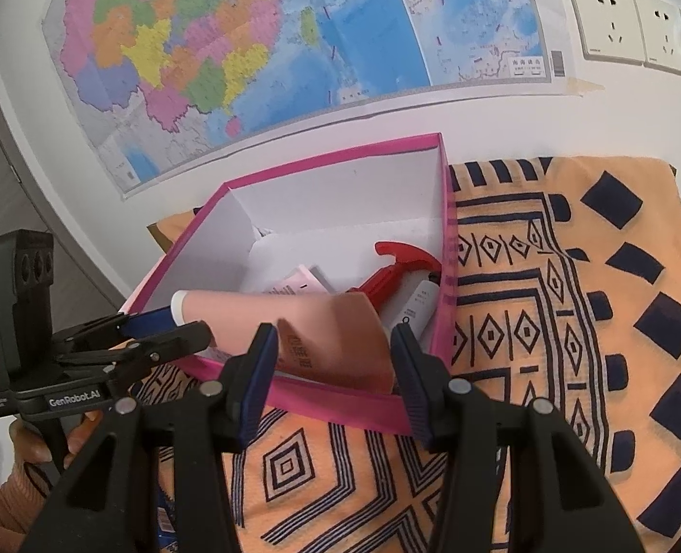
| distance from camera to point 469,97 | 24.1 cm |
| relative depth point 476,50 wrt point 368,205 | -13.9 cm |
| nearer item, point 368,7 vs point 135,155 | Point 368,7 |
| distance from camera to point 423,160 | 27.0 cm |
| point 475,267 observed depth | 26.9 cm |
